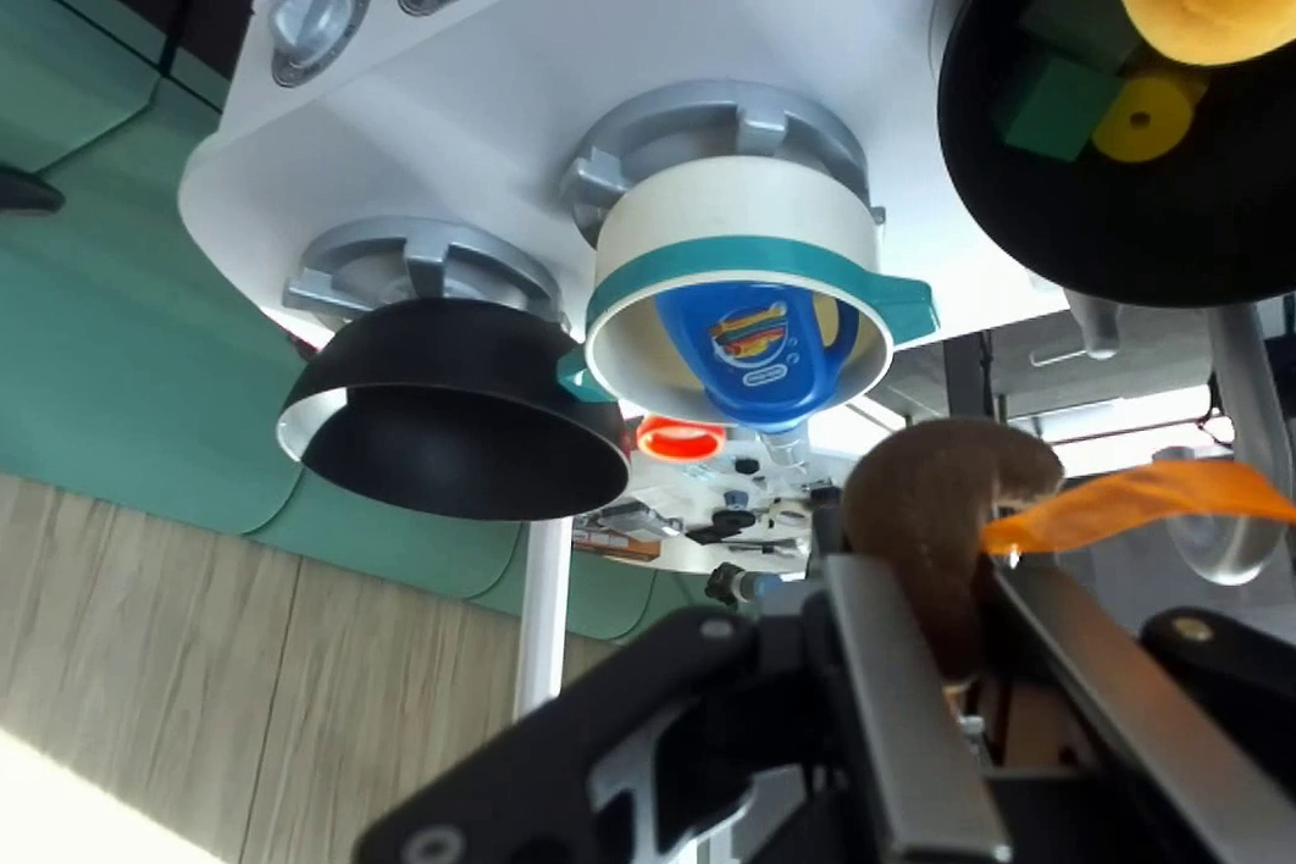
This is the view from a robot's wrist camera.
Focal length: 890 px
**I'm wondering whether the black bowl at pixel (436, 422) is less wide than 8 centimeters.**
no

**camera to the yellow disc at pixel (1146, 123) distance pls
Give it in cm. A rough figure will do. Leave out the unit.**
33

**What depth does the camera see the blue bottle at pixel (740, 325) at? Give it in cm. A rough figure will do. Leave out the unit.**
34

**Which is at a greater distance from the camera, the black bowl at pixel (436, 422) or the brown toy at pixel (956, 468)?**
black bowl

**what is distance between the yellow disc at pixel (1146, 123) and the blue bottle at pixel (740, 325)
Give it in cm. A rough figure will do. Leave out the unit.**
17

